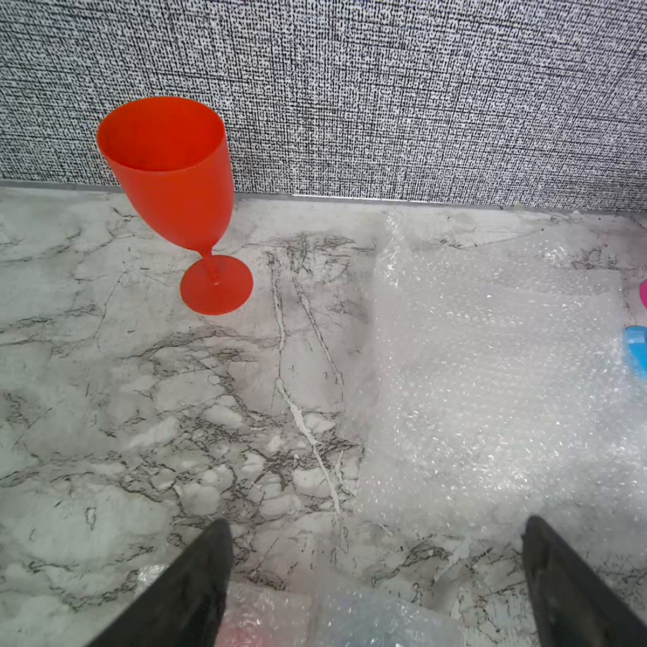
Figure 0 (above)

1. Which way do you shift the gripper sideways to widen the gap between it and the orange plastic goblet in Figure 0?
Right.
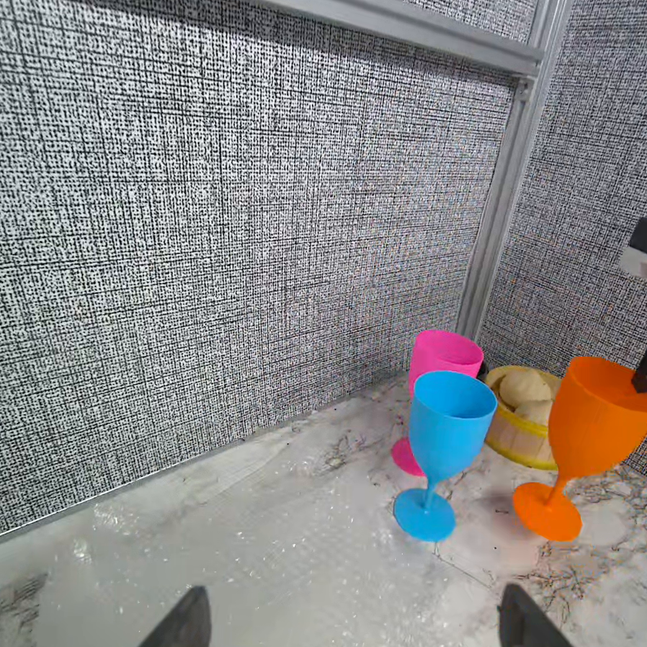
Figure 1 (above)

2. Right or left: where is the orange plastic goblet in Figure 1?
Right.
